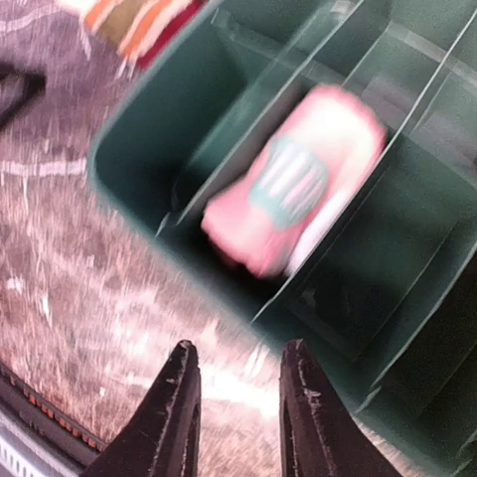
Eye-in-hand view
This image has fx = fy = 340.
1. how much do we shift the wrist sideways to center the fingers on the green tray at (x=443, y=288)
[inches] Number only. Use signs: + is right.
+3.5
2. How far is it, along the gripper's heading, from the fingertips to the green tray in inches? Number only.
1.8
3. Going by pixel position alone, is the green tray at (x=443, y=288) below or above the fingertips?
above
